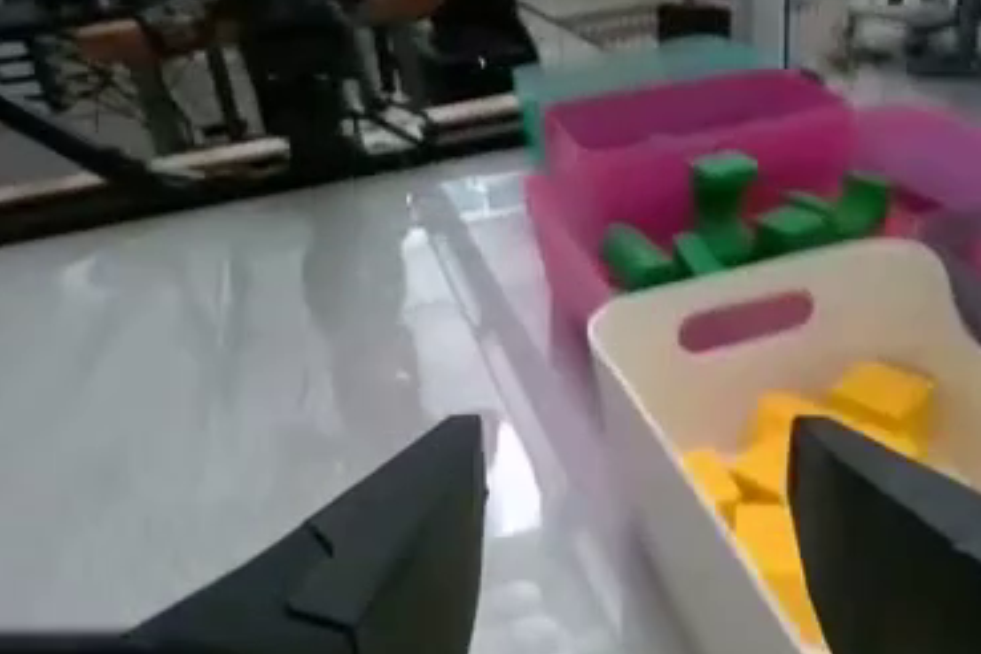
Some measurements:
how much distance between gripper fingers and the green block @ column 626, row 237
A rough figure will do. Answer in a sentence. The gap between the jaw tips and the green block @ column 626, row 237 is about 0.40 m.
